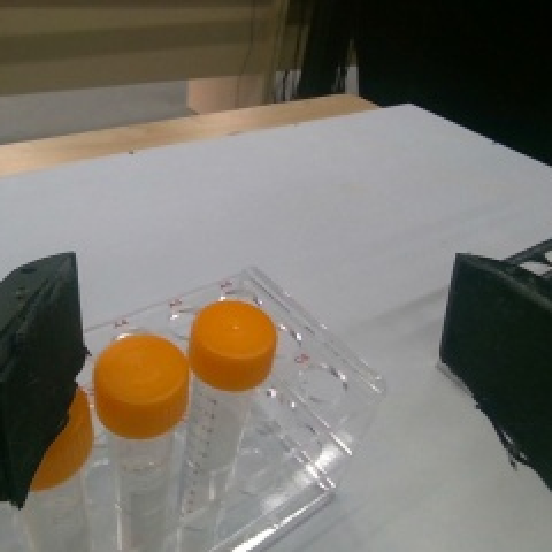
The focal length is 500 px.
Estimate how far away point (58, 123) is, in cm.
213.1
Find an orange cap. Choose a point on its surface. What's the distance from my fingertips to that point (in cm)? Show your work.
Where the fingertips would meet: pixel (255, 285), depth ≈ 11.2 cm
Orange cap: pixel (141, 364), depth ≈ 10.8 cm
Ahead = object depth − fingertip depth = 10.8 − 11.2 = -0.4 cm
Right of the fingertips ≈ -2.5 cm
Down from the fingertips ≈ 1.7 cm
Distance = √(ahead² + right² + down²) = √((-0.4)² + (-2.5)² + 1.7²) = 3.0 cm
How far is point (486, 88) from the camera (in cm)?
115.4
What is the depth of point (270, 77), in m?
1.829
